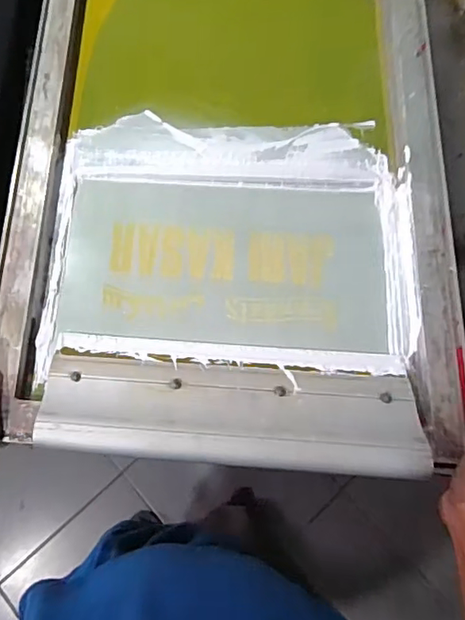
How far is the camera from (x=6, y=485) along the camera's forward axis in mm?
1263

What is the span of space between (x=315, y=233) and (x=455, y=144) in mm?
1447

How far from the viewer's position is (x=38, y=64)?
0.612 meters

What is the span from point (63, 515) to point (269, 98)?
3.621ft

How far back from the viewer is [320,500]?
1.364 m

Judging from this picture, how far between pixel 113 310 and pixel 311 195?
26.2 centimetres

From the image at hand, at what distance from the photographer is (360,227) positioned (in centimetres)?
62.9

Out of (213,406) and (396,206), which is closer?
(213,406)

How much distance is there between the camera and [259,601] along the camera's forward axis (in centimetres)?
41.6

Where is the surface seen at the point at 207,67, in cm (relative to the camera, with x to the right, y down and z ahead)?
(-3.7, -31.8, 69.2)

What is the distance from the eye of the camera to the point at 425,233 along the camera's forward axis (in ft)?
1.991

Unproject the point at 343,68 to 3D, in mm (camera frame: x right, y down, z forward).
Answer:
(134, -308, 700)

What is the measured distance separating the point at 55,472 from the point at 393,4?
1196 mm

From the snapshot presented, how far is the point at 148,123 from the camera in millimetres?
637

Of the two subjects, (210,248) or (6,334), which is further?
(210,248)

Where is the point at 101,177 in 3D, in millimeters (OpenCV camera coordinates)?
(-156, -156, 604)

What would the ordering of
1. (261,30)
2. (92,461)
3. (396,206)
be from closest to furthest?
(396,206) < (261,30) < (92,461)

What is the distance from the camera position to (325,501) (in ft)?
4.475

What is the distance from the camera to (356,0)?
0.720 meters

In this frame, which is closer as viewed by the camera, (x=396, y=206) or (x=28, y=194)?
(x=28, y=194)

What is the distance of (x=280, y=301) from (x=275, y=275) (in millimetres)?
30

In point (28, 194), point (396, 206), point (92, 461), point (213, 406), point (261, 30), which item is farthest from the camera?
point (92, 461)

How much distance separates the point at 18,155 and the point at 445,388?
50.9cm
